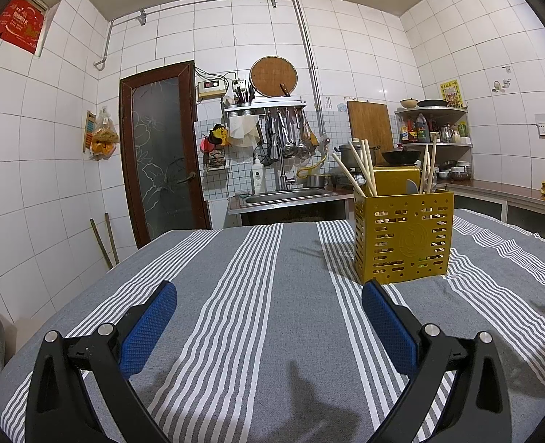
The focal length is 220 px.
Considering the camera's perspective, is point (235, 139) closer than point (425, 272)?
No

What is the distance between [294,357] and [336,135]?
68.78 inches

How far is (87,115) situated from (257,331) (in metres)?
1.924

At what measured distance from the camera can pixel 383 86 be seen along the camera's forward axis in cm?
163.5

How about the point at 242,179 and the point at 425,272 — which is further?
the point at 242,179

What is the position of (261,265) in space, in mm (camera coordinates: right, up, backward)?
(-20, -79, -402)

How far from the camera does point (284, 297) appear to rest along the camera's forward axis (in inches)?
11.53

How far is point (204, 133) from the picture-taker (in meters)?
1.491

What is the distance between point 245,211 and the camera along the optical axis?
3.482 feet

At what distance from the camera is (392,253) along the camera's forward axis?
0.918 feet

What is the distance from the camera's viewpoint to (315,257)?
40.9 cm

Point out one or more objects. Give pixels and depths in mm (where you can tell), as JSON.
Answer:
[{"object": "yellow perforated utensil holder", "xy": [402, 239], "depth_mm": 273}, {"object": "steel sink", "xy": [286, 197]}]

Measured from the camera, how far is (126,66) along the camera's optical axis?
1.235 meters

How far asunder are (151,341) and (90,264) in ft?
5.505

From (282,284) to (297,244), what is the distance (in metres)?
0.170

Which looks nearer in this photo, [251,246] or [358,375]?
[358,375]

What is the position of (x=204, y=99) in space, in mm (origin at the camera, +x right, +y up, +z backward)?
(-495, 904, -1434)

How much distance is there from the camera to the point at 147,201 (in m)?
1.544
